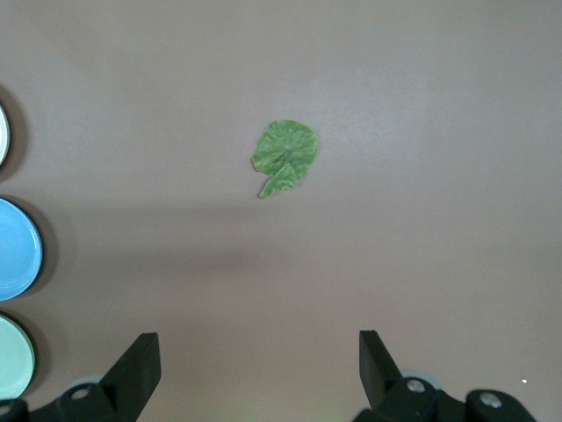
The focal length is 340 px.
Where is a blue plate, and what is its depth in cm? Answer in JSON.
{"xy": [16, 250], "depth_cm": 62.7}
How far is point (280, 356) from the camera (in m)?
0.663
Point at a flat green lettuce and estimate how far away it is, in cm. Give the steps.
Position in the image: (285, 158)
Opposite edges: (262, 198), (300, 122)
Span in the image = √((300 - 262)² + (198 - 122)²) = 85 px
Actual span ≈ 14.8 cm
Depth = focal length × actual span / span in the image = 340 × 14.8 / 85 = 59.2 cm
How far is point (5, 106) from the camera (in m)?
0.594
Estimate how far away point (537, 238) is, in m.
0.617
